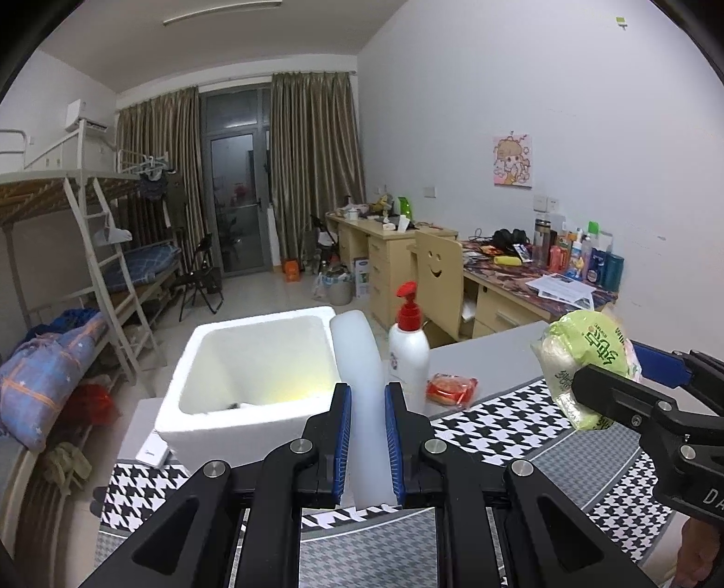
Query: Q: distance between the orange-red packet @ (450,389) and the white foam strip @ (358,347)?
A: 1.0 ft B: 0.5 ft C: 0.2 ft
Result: A
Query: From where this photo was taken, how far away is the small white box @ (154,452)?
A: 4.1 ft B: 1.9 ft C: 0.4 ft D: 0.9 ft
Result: D
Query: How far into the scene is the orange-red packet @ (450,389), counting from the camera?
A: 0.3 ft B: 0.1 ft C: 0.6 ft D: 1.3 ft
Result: D
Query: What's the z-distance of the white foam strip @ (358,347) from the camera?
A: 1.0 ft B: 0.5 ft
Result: B
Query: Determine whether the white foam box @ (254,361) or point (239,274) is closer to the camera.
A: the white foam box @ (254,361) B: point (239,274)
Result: A
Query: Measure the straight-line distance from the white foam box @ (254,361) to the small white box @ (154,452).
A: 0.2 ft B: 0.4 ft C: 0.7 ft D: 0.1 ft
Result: C
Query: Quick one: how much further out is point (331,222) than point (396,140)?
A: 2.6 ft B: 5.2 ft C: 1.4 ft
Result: A
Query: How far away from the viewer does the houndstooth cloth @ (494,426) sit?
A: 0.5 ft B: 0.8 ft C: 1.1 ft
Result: C
